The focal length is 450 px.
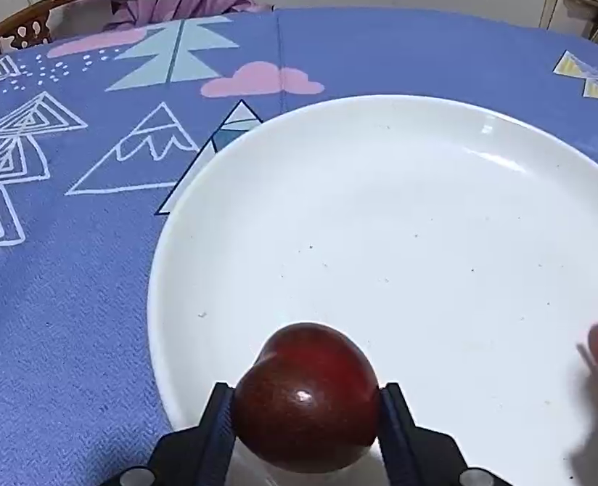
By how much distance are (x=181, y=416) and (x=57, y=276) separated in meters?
0.118

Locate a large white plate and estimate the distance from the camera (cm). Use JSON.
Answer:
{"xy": [422, 258], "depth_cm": 19.9}

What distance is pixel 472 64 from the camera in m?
0.361

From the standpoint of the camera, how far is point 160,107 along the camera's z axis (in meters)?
0.288

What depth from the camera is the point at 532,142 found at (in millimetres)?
234

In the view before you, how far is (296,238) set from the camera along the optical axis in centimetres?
20.1

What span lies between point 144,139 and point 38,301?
0.409 ft

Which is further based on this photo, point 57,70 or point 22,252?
point 57,70

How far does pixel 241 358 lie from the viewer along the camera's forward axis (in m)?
0.157

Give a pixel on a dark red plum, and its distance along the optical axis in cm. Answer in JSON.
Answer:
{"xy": [307, 398], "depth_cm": 10.1}

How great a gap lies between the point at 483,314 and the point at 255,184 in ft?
0.383

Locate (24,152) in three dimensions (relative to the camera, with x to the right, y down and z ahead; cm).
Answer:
(-18.6, -6.6, 26.0)

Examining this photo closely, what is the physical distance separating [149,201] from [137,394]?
0.108 metres

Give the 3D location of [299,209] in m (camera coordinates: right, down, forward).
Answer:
(0.000, -0.016, 0.210)

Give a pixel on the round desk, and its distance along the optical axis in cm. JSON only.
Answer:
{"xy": [37, 359], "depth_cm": 16.2}

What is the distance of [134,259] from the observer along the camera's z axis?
0.200 meters

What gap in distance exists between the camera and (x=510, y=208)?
22.4cm

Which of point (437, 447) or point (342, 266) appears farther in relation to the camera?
point (342, 266)

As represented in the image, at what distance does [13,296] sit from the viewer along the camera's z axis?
0.183 meters

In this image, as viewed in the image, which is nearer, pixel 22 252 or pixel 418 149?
pixel 22 252
